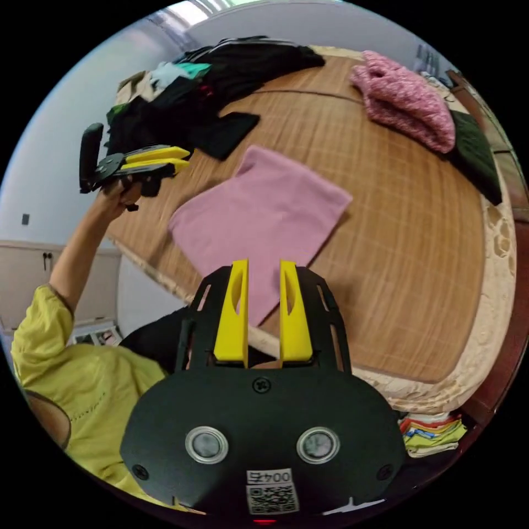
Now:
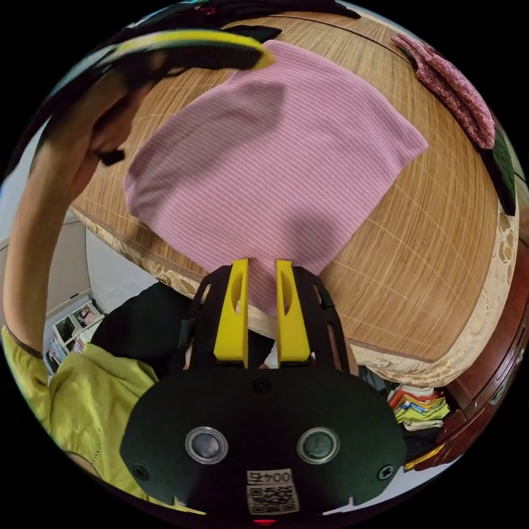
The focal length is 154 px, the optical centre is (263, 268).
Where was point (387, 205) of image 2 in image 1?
[333, 244]
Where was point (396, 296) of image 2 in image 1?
[358, 313]
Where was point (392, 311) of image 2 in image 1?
[358, 327]
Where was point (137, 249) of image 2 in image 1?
[173, 280]
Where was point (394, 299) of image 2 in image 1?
[357, 316]
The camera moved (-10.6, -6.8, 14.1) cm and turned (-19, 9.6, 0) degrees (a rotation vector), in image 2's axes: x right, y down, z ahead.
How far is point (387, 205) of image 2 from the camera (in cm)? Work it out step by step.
Same point in image 1: (333, 244)
Lens distortion: too large to triangulate
Estimated depth ≈ 21.1 cm
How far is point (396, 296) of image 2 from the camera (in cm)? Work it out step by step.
Same point in image 1: (358, 313)
Lens distortion: too large to triangulate
Estimated depth ≈ 25.5 cm
